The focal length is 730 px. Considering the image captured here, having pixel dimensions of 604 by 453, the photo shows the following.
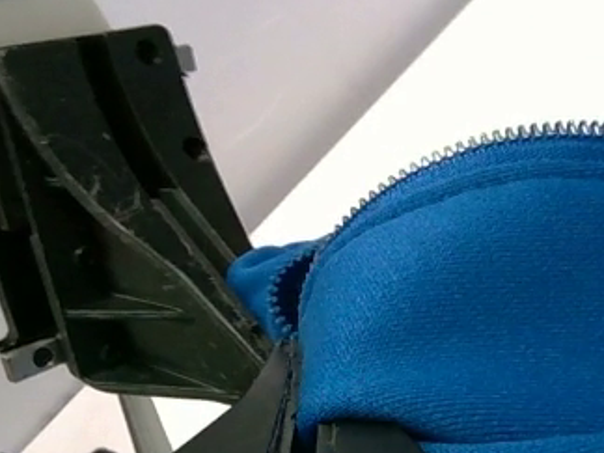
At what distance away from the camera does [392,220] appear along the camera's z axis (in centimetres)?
12.9

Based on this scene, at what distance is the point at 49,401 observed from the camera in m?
0.855

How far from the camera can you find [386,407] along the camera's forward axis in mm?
100

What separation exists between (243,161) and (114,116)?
637 mm

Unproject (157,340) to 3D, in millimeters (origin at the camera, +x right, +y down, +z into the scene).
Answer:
(-41, 33, 211)

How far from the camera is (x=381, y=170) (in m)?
0.739

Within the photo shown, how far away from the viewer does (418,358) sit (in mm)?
108

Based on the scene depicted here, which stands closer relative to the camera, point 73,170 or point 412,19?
point 73,170

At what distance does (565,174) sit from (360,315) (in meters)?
0.050

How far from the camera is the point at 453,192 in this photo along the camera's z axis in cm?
13.0

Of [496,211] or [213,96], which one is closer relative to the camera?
[496,211]

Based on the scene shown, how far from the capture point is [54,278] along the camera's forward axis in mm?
215

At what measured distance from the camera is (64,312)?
21.7 cm

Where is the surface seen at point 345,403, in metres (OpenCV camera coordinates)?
(0.006, 0.025, 0.100)

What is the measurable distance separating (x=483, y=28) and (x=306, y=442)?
2.510 feet

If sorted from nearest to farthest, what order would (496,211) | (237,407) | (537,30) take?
(237,407) → (496,211) → (537,30)

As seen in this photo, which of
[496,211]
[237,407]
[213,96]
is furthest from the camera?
[213,96]

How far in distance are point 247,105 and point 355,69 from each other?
138mm

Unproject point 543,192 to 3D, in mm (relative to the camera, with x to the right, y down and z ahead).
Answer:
(44, -6, 130)

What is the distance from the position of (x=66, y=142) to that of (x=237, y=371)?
7.8 centimetres

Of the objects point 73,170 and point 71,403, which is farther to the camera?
point 71,403

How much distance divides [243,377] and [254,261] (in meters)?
0.030

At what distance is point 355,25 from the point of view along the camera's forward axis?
0.856 meters
